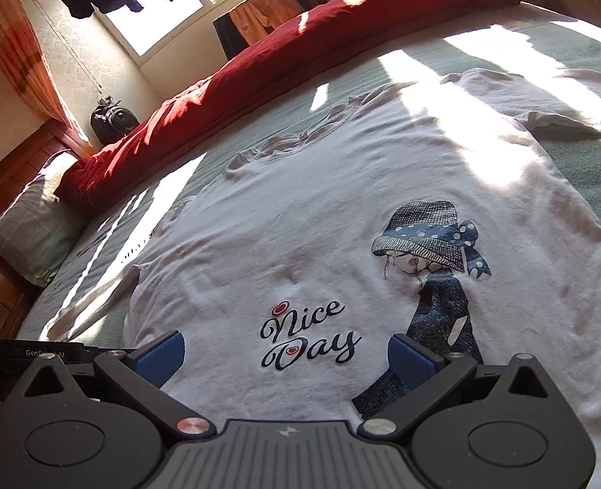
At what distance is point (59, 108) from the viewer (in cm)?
126.5

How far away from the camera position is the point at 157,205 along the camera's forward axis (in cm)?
62.0

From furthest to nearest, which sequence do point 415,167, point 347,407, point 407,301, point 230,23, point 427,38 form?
point 230,23, point 427,38, point 415,167, point 407,301, point 347,407

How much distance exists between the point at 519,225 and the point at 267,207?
0.771 ft

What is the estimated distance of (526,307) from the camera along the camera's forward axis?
0.128m

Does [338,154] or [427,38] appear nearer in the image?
[338,154]

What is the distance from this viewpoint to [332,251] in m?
0.231

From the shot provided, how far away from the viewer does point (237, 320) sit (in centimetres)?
23.8

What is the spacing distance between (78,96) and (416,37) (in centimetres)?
206.5

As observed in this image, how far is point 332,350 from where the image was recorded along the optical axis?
0.174 metres

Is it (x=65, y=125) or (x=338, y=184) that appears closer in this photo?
(x=338, y=184)

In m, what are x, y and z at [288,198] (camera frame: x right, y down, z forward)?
(-0.011, -0.045, 0.311)

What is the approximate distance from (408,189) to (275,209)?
134 mm

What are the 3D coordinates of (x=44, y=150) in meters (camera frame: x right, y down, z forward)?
(-1.306, -0.511, 1.175)

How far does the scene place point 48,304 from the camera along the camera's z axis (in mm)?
668

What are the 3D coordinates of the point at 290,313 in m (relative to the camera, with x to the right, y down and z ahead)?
(-0.006, 0.047, 0.213)

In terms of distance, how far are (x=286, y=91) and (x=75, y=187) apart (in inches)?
38.28

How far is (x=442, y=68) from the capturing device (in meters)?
0.371

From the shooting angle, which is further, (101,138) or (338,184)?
(101,138)

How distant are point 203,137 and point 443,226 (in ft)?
2.496

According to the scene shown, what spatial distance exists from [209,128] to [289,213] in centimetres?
62.3

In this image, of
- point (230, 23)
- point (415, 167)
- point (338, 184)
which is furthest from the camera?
point (230, 23)

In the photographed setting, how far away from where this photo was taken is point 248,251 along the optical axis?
0.286m
